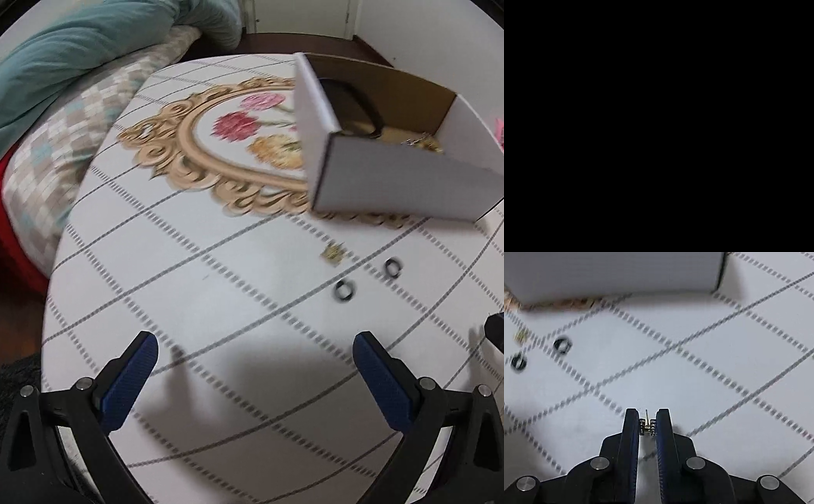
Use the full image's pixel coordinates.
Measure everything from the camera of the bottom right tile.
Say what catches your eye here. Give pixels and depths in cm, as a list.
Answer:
- small gold-and-silver earring (647, 427): 14.4 cm
- open white cardboard box (610, 262): 14.5 cm
- white patterned tablecloth (726, 363): 15.9 cm

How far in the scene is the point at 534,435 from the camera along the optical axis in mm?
149

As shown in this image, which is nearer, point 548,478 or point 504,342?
point 548,478

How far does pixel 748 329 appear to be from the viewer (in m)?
0.166

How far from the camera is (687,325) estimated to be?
0.170 meters

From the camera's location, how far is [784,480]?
131 millimetres

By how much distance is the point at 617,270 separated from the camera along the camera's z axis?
0.504 ft

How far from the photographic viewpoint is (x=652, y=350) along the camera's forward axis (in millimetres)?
165

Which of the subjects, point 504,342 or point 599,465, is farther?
point 504,342

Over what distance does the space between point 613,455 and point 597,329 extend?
4.43 inches

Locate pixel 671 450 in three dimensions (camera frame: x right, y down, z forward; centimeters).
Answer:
(0.5, 2.7, 8.6)

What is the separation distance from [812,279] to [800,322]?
57 mm

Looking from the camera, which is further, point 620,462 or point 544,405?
point 544,405

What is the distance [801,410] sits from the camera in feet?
0.473

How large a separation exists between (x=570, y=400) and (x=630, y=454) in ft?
0.289

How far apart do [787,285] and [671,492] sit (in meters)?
0.192

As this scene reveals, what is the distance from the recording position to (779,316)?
16.8cm

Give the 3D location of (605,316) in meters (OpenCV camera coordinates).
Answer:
(-0.041, -0.047, 0.177)
